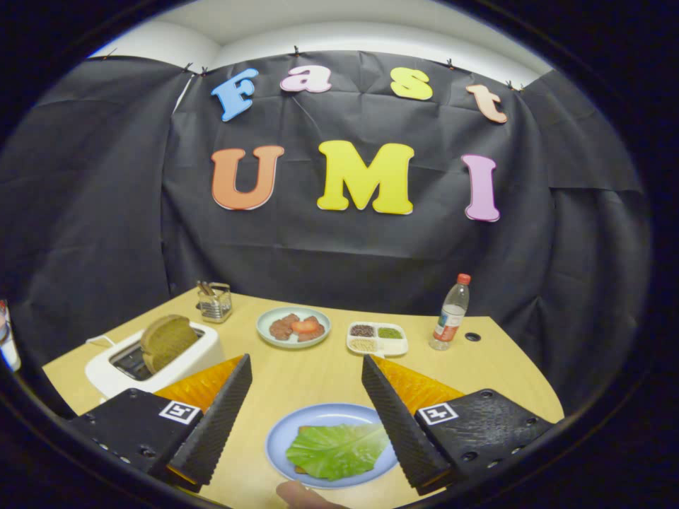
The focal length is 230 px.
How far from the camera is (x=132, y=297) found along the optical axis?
0.660 metres

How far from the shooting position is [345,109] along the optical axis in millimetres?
745

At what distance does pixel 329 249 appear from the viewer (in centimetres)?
84.6

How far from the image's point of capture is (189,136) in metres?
0.740

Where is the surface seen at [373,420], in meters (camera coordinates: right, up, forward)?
(0.066, -0.305, 0.268)

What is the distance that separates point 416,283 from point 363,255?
0.816ft

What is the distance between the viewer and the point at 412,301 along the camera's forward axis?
86.8 centimetres

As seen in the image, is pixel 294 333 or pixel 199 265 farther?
pixel 199 265

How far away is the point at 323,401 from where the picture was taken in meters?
0.329

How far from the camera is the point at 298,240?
846mm

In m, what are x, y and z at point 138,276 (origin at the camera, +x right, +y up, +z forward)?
(-0.869, -0.107, 0.695)

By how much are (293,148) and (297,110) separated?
218mm

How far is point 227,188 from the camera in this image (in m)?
0.816

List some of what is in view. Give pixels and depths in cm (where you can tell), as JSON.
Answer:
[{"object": "leafy greens", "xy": [337, 449]}, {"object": "counter", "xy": [310, 378], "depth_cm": 39.4}, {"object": "pale green plate", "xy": [269, 326], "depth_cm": 57.5}, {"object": "white toaster", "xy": [184, 367], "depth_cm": 18.2}, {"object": "blue plate", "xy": [282, 442]}, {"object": "white tray", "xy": [404, 346], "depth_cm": 52.0}]

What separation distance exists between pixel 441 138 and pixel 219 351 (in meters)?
1.036

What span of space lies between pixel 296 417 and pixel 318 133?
3.238 ft

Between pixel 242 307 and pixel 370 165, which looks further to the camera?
pixel 370 165

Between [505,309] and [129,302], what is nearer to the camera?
[129,302]
